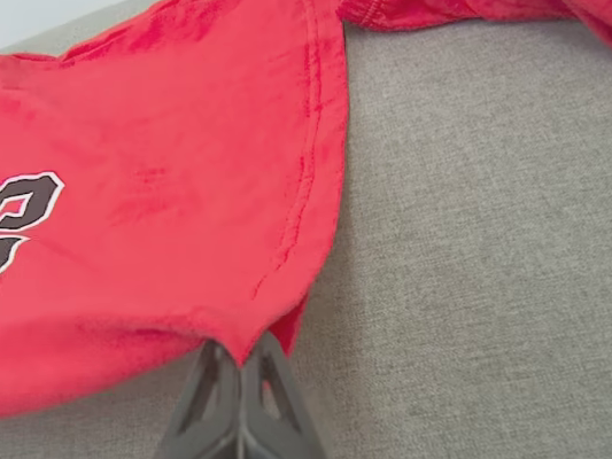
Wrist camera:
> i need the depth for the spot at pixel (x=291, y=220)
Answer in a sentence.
In camera coordinates, the spot at pixel (x=291, y=220) has a depth of 8.0 in.
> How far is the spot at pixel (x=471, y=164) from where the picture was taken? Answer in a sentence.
The distance from the camera to the spot at pixel (x=471, y=164) comes out to 8.3 in.
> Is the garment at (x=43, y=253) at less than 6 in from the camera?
nope
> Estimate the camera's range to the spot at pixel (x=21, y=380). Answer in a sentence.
From where the picture was taken, the spot at pixel (x=21, y=380) is about 6.9 in away.
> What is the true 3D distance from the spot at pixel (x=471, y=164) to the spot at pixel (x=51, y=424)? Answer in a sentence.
The 3D distance between the spot at pixel (x=471, y=164) and the spot at pixel (x=51, y=424) comes to 6.9 in.
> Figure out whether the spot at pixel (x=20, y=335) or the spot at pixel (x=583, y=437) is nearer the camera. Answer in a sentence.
Between the spot at pixel (x=583, y=437) and the spot at pixel (x=20, y=335), the lens is nearest to the spot at pixel (x=583, y=437).
